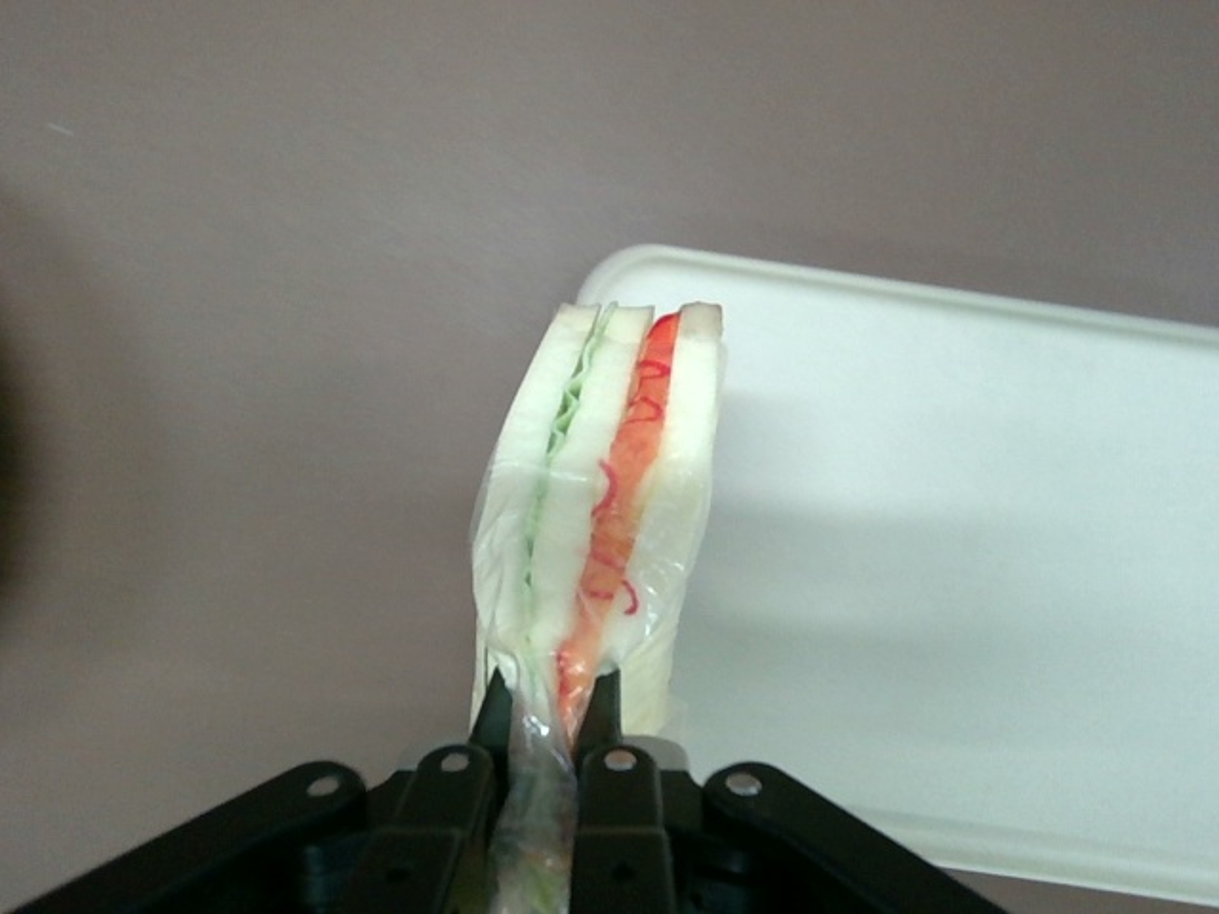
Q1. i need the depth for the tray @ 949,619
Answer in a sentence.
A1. The z-distance from the camera to the tray @ 949,619 is 34.0 cm.

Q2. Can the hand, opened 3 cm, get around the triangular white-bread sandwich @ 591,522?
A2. No

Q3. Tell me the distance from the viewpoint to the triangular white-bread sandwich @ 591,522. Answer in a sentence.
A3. In camera coordinates, the triangular white-bread sandwich @ 591,522 has a depth of 15.2 cm.

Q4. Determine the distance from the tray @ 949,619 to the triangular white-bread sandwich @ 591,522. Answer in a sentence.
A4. A straight line from the tray @ 949,619 to the triangular white-bread sandwich @ 591,522 would be 25.3 cm long.

